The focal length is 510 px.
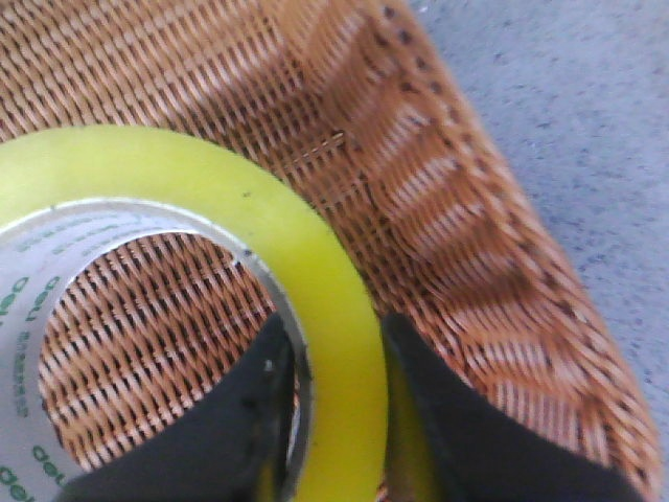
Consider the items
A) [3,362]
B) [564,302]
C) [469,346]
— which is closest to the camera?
[3,362]

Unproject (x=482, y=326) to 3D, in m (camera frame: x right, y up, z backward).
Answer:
(0.059, -0.039, -0.207)

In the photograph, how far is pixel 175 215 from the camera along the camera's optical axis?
102 mm

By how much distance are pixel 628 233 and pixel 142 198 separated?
0.741ft

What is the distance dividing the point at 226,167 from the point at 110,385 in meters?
0.164

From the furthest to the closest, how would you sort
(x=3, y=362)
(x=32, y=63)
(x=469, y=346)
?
(x=32, y=63), (x=469, y=346), (x=3, y=362)

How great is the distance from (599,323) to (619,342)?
81mm

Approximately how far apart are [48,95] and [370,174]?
15.0cm

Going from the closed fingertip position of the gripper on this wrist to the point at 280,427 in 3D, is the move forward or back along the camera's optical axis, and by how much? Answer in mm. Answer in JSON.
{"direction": "back", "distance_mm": 21}

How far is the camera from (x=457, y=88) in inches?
7.09

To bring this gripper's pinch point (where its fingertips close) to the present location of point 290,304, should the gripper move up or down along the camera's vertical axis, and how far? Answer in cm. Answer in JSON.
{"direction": "up", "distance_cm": 1.8}

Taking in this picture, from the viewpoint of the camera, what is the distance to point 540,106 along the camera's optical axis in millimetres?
249

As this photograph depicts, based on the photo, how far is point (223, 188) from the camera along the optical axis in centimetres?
10.2

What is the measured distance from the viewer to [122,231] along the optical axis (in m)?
0.133

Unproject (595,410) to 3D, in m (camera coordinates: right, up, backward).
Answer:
(0.088, -0.061, -0.177)

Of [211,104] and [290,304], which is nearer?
[290,304]

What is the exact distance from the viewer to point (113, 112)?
0.235m

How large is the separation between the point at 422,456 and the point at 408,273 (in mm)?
149

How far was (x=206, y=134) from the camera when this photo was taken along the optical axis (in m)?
0.235

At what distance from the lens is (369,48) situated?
19.5cm

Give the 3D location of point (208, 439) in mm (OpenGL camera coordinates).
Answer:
(-16, -26, -65)

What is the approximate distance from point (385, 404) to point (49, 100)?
216 mm

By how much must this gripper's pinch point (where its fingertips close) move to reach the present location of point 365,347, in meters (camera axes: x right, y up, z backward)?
(0.006, 0.010, 0.016)

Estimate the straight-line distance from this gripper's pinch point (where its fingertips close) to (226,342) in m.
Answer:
0.120

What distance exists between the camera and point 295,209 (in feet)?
0.340

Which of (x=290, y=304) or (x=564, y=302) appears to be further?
(x=564, y=302)

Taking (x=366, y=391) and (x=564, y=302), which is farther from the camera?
(x=564, y=302)
